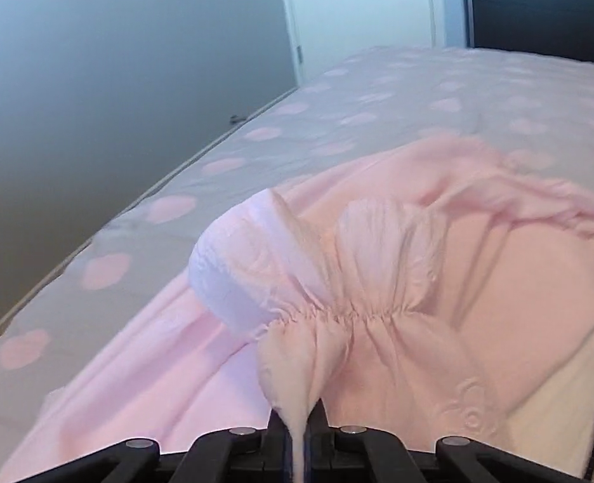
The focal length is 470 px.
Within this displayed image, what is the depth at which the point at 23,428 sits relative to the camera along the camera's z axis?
0.376 m

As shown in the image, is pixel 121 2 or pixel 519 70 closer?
pixel 519 70

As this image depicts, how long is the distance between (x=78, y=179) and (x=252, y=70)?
1.090m

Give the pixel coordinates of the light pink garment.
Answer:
(425, 330)

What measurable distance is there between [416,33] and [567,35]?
756mm

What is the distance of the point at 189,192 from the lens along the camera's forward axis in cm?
72.0

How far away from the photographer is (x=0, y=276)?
1234 mm

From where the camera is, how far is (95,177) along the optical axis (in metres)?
1.513

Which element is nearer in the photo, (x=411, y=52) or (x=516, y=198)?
(x=516, y=198)

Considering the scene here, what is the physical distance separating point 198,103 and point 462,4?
1329mm

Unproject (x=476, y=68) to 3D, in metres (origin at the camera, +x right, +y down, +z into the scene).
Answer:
(0.468, -0.467, 1.142)

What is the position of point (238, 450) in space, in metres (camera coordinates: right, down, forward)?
(-0.013, 0.045, 0.096)

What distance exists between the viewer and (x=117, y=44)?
148.8 cm

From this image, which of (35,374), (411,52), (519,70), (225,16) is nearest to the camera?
(35,374)

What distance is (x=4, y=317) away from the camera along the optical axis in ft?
4.127

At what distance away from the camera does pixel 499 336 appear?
0.233 metres

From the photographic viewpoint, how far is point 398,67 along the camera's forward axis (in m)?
1.196

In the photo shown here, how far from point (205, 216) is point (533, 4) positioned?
81.33 inches
